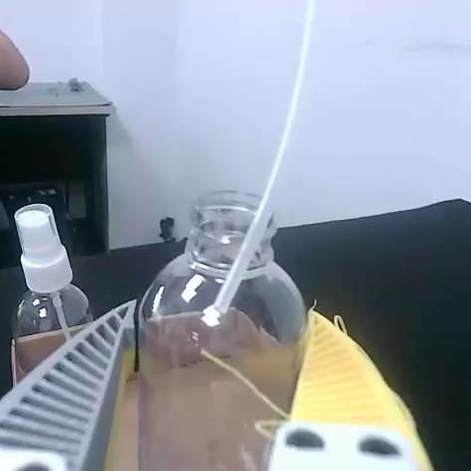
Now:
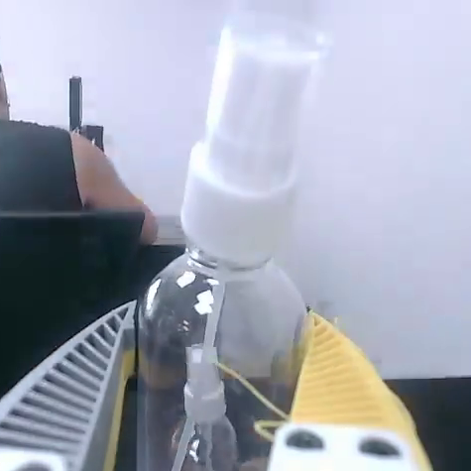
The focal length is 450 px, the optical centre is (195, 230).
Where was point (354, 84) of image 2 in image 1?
out of view
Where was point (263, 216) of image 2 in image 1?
moved
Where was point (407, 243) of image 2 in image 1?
[280, 99]
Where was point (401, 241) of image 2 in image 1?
[275, 97]
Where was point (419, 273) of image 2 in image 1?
[291, 128]
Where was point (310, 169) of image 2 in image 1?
[188, 21]
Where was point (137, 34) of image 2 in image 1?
out of view
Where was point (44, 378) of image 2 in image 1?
on the gripper
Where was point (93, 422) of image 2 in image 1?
on the gripper
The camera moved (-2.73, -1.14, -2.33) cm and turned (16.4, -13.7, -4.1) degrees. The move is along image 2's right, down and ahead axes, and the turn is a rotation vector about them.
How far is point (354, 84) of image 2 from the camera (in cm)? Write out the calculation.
Match in image 1: out of view, so can't triangulate
Depth ≈ 129.1 cm
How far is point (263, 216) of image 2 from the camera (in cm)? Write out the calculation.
Match in image 1: it moved, so can't triangulate
Depth ≈ 9.4 cm
